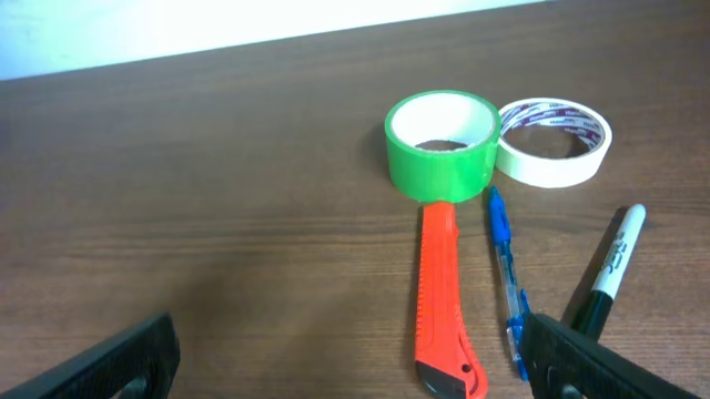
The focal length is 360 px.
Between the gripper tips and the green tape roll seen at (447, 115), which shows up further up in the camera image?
the green tape roll seen at (447, 115)
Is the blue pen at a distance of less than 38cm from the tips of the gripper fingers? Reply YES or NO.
YES
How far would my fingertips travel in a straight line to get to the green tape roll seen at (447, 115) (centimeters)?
~26.5cm
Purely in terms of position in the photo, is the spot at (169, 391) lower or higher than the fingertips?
lower
